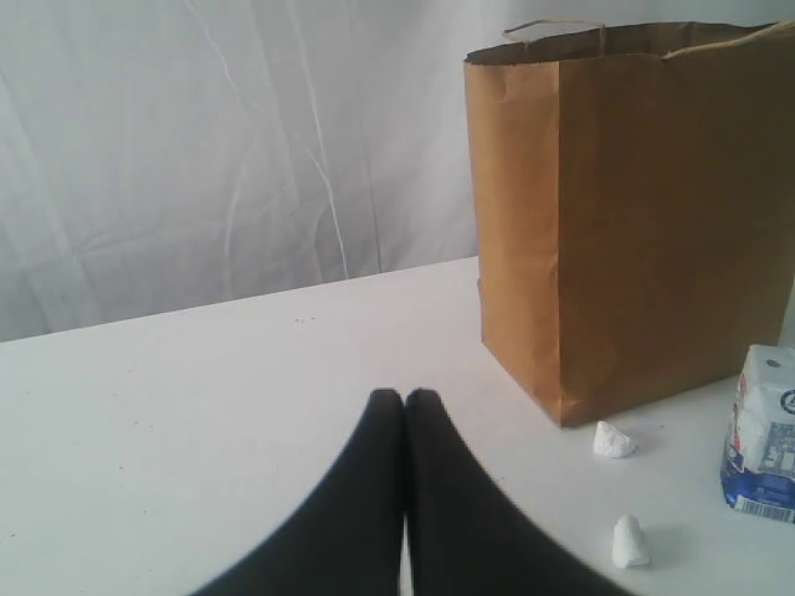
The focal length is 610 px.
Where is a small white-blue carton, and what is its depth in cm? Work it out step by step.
Position in the image: (758, 471)
Edge pixels: (757, 345), (757, 514)
Span in the image = 514 - 345 = 169 px
Real span: about 10.3 cm
Distance = focal length * real span / span in the image = 610 * 10.3 / 169 = 37.2 cm
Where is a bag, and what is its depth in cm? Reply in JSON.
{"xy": [634, 148], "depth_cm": 38.2}
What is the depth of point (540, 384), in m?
0.468
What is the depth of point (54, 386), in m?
0.586
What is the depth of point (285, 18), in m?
0.695
